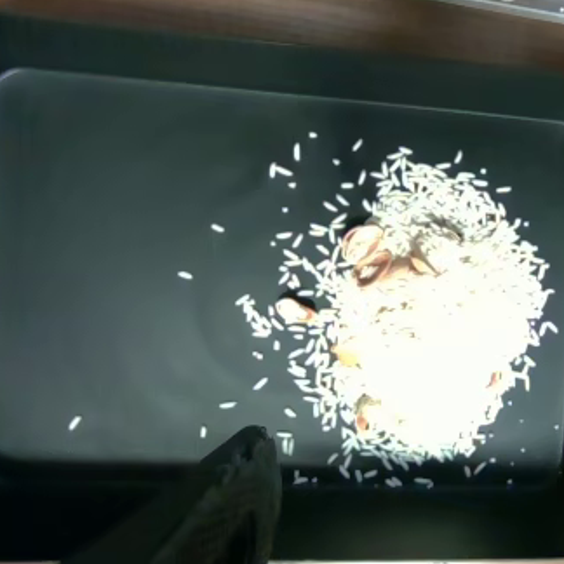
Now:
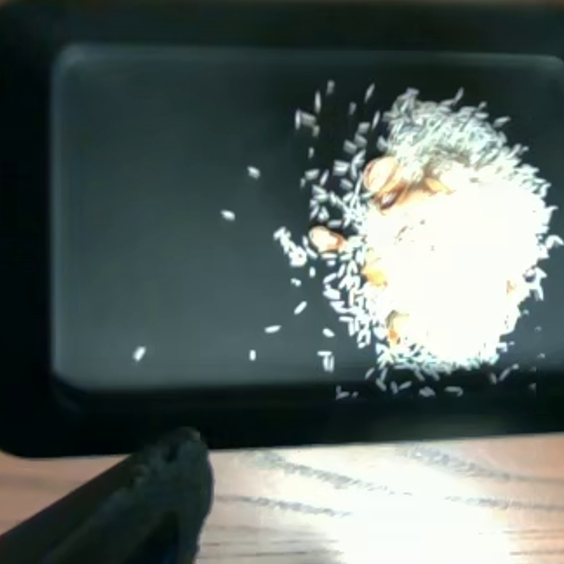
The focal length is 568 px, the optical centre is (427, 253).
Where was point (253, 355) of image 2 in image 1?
[203, 432]
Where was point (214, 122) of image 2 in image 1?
[175, 169]
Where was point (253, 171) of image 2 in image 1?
[216, 229]
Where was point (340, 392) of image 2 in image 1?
[298, 477]
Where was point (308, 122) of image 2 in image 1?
[284, 177]
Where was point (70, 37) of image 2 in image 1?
[8, 61]
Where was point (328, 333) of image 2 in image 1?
[289, 413]
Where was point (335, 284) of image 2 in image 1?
[301, 360]
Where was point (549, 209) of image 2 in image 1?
[545, 293]
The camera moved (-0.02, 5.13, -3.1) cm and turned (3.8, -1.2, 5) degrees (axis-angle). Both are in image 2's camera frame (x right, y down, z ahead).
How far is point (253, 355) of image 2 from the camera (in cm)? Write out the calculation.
Same point in image 1: (203, 432)
Lens distortion: small
Without the rotation = (203, 432) rotated by (-3.8, 1.2, -5) degrees = (230, 492)
Disparity in y = 492 - 355 = 137 px
Pixels from centre = 492 - 253 = 239 px
Depth = (focal length * move down - pixels from centre * move ahead) / disparity = (568 * 5.13 - 239 * (-3.1)) / 137 = (2913.84 - (-740.9)) / 137 = 3654.74 / 137 = 26.7 cm
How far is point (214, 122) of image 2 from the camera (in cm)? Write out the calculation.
Same point in image 1: (175, 169)
Lens distortion: small
Without the rotation = (175, 169) rotated by (-3.8, 1.2, -5) degrees = (186, 229)
Disparity in y = 229 - 122 = 107 px
Pixels from centre = 229 - 253 = -24 px
Depth = (focal length * move down - pixels from centre * move ahead) / disparity = (568 * 5.13 - (-24) * (-3.1)) / 107 = (2913.84 - 74.4) / 107 = 2839.44 / 107 = 26.5 cm
